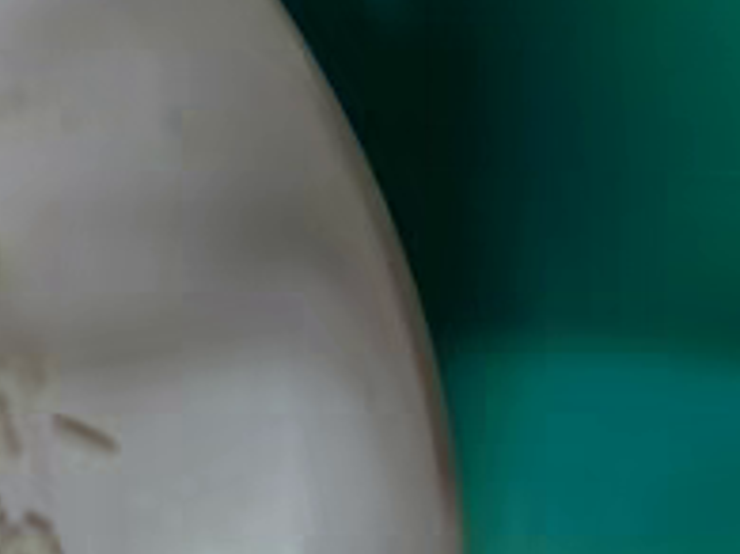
The camera sees point x=734, y=225 at a depth of 117 mm.
Measured from the camera, point x=445, y=214 is 119 mm away.
Between point x=225, y=229 and point x=711, y=468, the distance is 53 mm.
The distance between the lens and point x=153, y=449 is 124 mm.
The camera sees point x=635, y=434 at a depth of 124 mm.
Measured from the camera, point x=74, y=237 is 119 mm away.
